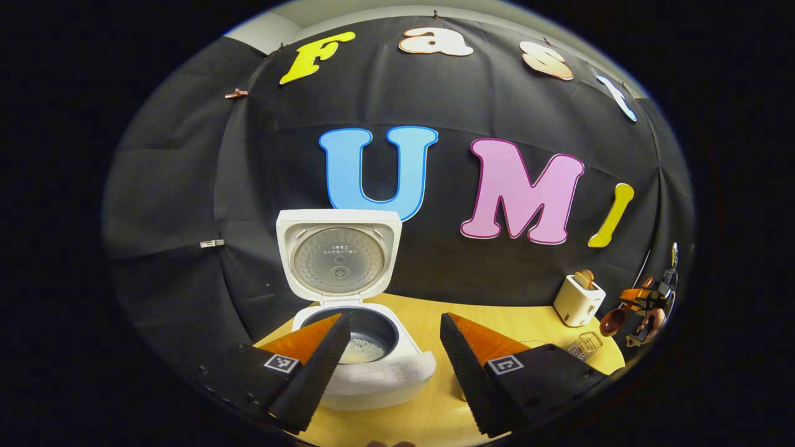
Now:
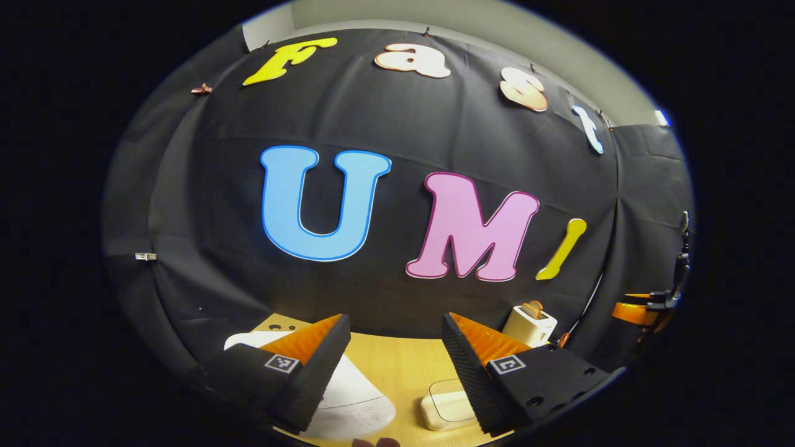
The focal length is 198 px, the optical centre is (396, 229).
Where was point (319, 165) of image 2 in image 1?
[373, 142]
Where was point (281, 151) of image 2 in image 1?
[337, 133]
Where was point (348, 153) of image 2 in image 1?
[397, 129]
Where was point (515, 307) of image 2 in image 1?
[568, 275]
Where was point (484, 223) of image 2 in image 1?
[532, 184]
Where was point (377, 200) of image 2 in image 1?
[429, 167]
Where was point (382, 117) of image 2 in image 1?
[422, 94]
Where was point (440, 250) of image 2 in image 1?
[492, 210]
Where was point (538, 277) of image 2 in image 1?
[590, 243]
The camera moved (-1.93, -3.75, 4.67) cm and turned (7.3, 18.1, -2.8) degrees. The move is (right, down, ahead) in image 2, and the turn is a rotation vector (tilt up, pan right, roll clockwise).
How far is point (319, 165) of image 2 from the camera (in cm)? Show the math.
Same point in image 1: (373, 142)
Lens distortion: too large to triangulate
Depth by eye ≈ 42.2 cm
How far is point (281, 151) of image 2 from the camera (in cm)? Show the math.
Same point in image 1: (337, 133)
Lens distortion: too large to triangulate
Depth by eye ≈ 39.9 cm
